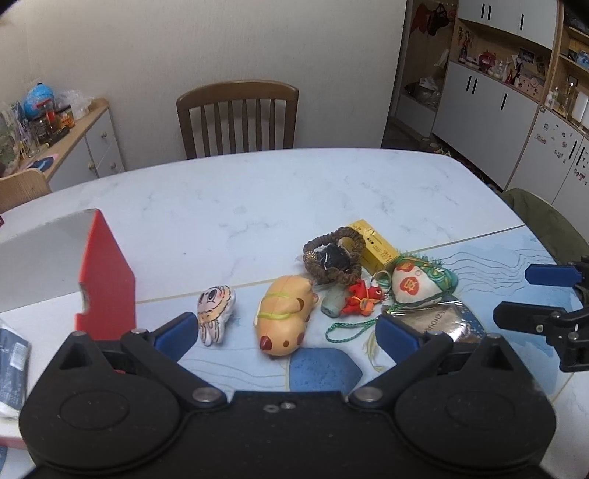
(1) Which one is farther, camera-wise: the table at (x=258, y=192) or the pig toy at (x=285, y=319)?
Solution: table
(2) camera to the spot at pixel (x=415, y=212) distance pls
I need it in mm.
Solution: 406
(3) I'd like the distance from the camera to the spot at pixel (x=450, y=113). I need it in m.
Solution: 1.932
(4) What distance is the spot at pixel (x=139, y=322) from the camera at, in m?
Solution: 0.257
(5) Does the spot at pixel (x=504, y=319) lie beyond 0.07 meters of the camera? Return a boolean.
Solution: True
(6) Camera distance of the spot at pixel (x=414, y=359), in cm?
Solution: 7.7
